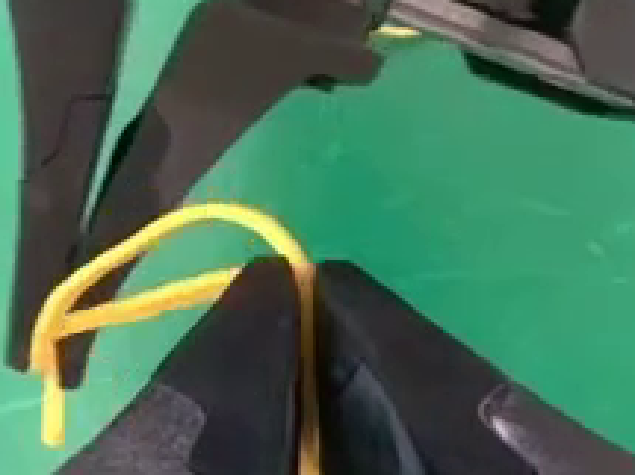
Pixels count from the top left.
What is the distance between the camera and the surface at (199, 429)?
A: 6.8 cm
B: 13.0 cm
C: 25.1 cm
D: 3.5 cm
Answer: A
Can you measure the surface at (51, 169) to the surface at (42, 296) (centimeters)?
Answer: 2.3 cm
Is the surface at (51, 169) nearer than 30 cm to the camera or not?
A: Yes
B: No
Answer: A
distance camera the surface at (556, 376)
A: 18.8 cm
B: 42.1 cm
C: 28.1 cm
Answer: C
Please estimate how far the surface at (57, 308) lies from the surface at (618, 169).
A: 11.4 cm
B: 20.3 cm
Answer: B
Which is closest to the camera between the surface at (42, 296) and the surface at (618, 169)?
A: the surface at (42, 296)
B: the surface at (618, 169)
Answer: A
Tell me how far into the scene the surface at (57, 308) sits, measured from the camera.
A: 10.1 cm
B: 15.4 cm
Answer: B
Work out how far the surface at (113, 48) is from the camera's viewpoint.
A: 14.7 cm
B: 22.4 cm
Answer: A
